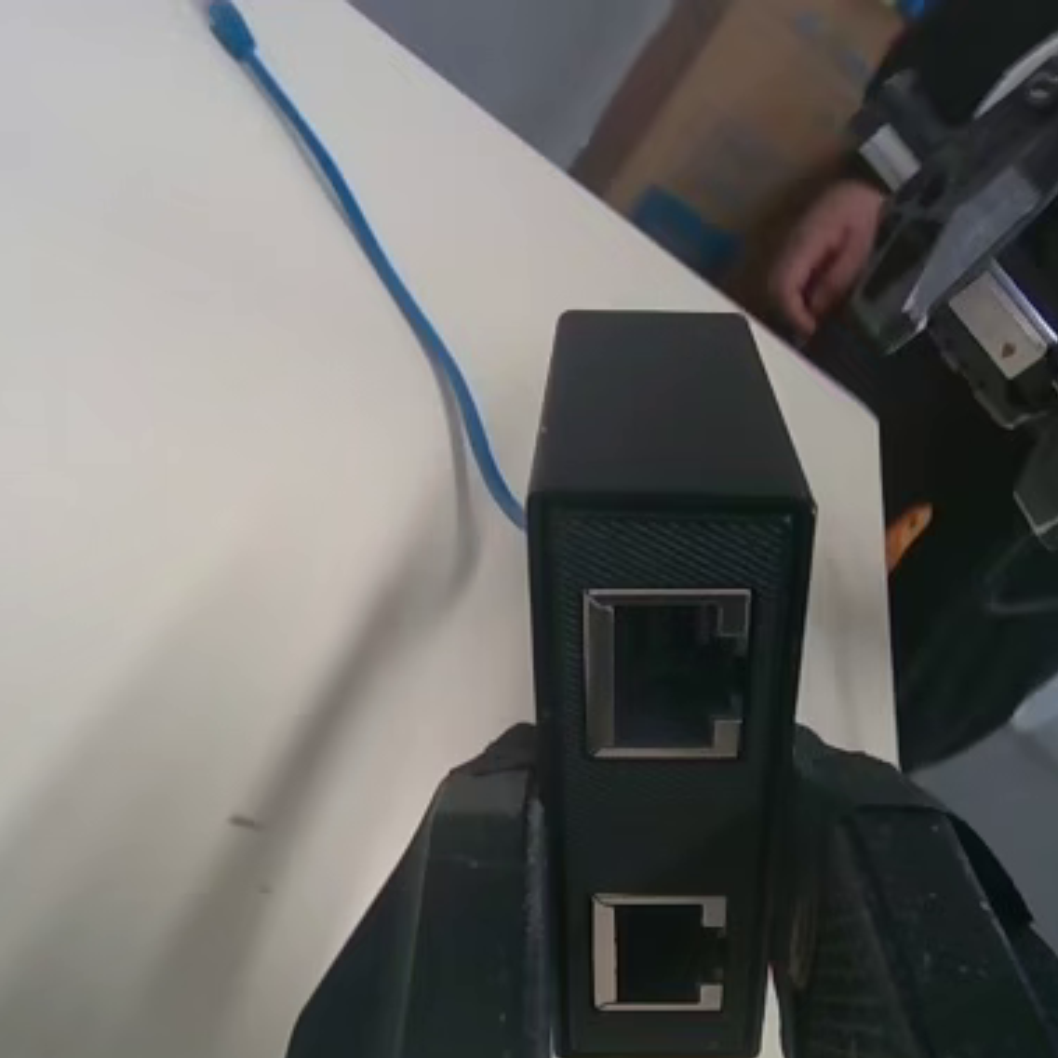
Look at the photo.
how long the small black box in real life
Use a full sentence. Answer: The estimated length of the small black box is 6.9 centimetres.
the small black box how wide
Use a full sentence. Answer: The breadth of the small black box is about 1.9 centimetres.
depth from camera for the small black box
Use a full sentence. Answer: The scene depth at the small black box is 8.1 centimetres.
